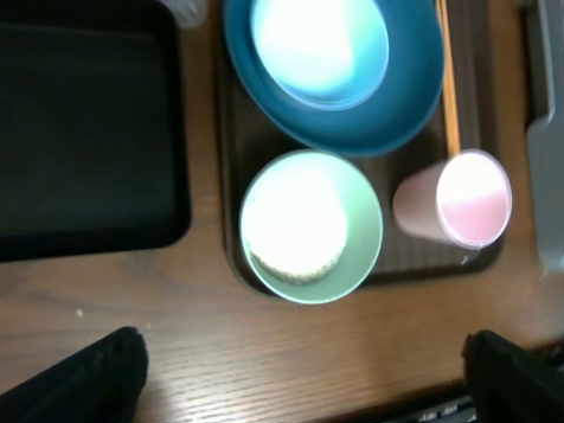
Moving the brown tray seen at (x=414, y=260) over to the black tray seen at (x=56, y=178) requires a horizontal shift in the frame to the left.
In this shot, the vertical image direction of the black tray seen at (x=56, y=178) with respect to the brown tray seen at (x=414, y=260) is up.
